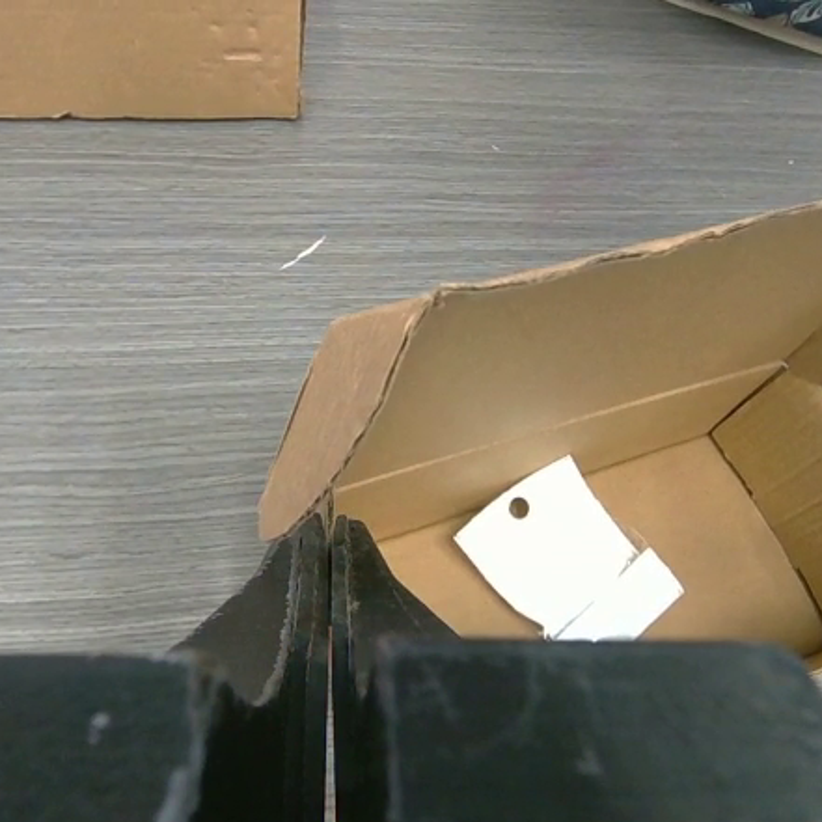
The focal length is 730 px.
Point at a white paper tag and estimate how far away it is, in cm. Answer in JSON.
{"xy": [548, 545], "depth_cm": 24.9}
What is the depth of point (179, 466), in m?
0.259
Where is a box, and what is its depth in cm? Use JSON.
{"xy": [675, 362], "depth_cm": 19.5}
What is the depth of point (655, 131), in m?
0.360
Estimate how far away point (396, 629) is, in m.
0.090
